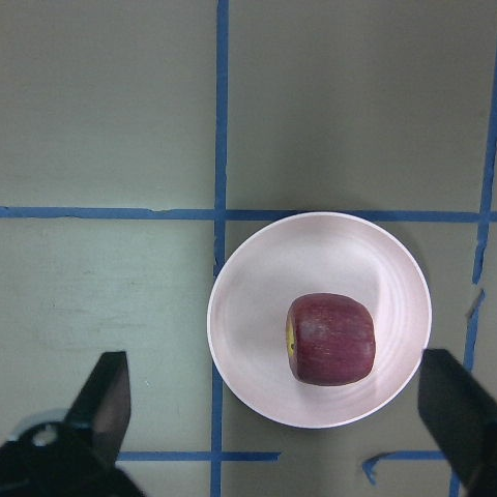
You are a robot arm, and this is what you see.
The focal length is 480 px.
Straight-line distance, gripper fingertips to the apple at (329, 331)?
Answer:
The gap is 223 mm.
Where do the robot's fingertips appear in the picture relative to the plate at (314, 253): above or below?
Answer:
The robot's fingertips appear below the plate at (314, 253) in the picture.
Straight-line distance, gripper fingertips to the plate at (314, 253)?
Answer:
The gap is 288 mm.
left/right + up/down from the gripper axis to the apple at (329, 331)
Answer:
The gripper should go 54 mm right and 70 mm down.
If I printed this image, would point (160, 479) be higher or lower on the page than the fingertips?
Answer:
Point (160, 479) is lower in the image.
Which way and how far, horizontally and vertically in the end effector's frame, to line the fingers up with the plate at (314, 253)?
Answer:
The sideways and vertical offset from the gripper's axis to the plate at (314, 253) is 51 mm right and 25 mm down.
